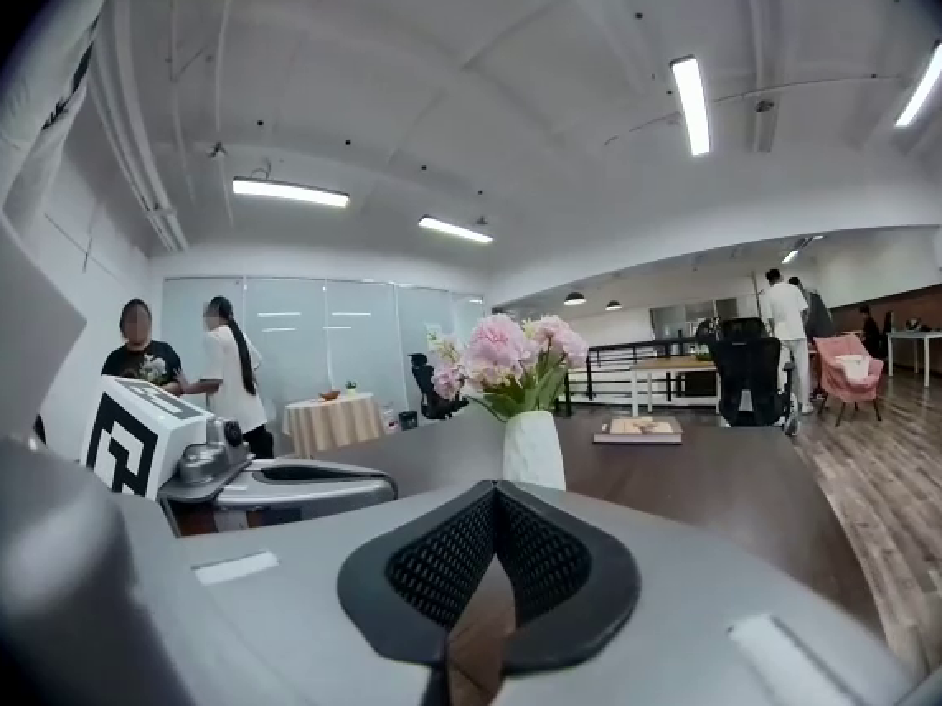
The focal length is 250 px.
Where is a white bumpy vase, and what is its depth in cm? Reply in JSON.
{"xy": [532, 451], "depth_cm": 24.7}
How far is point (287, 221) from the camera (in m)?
2.599
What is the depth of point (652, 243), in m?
2.913
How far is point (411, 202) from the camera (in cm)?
330.7
